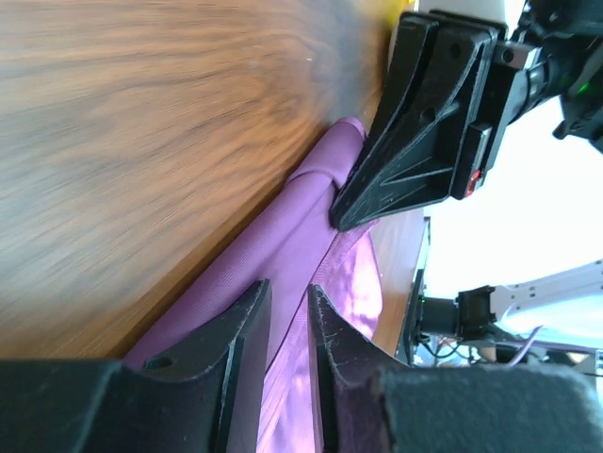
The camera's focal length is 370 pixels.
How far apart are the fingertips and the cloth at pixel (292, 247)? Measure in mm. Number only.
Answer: 26
